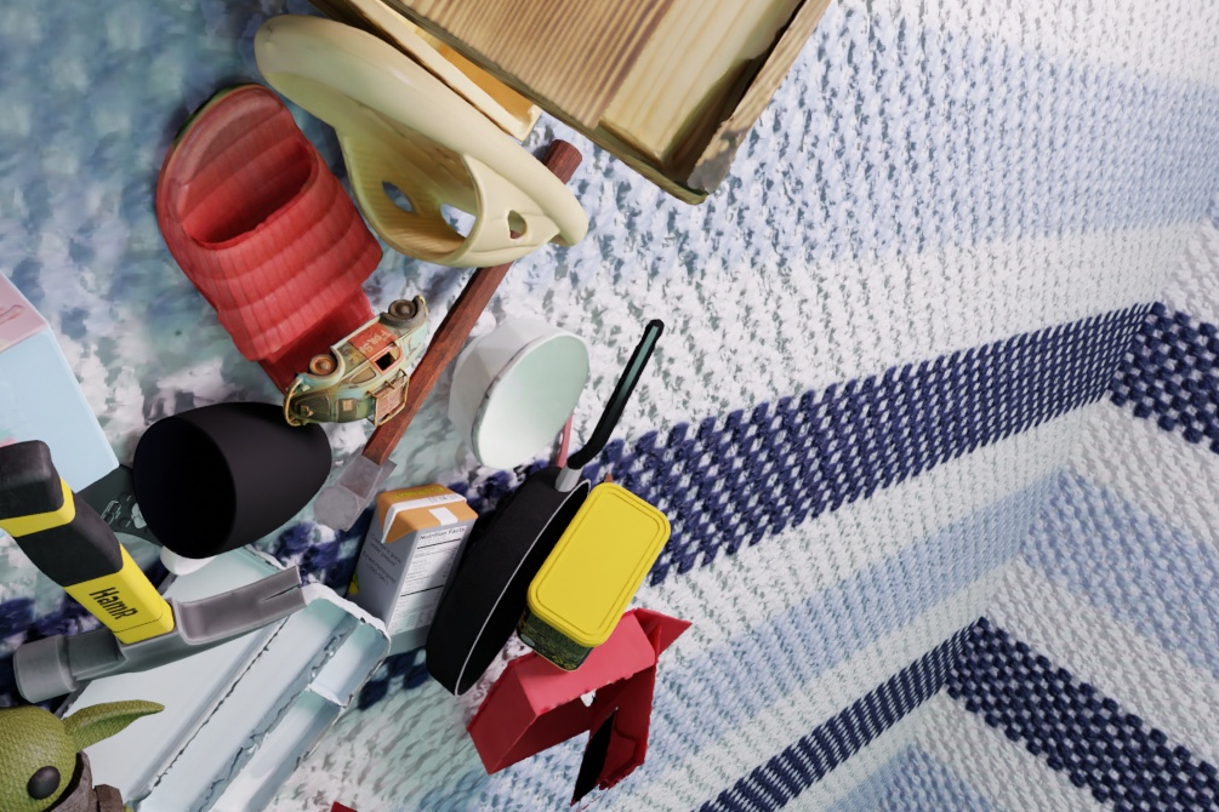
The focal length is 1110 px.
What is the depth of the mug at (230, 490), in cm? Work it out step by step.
Endpoints: (130, 476), (328, 476)
True size ≈ 11.9 cm
Size in the image = 328 − 130 = 198 px
Depth = focal length × true size ÷ size in the image = 1110 × 11.9 ÷ 198 = 66.7 cm
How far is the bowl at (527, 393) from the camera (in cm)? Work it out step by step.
Endpoints: (516, 317), (516, 466)
True size ≈ 11.0 cm
Size in the image = 466 − 317 = 149 px
Depth = focal length × true size ÷ size in the image = 1110 × 11.0 ÷ 149 = 81.9 cm
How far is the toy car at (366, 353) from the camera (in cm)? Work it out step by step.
Endpoints: (286, 421), (429, 321)
True size ≈ 10.4 cm
Size in the image = √((429 − 286)² + (421 − 321)²) = 174 px
Depth = focal length × true size ÷ size in the image = 1110 × 10.4 ÷ 174 = 66.3 cm
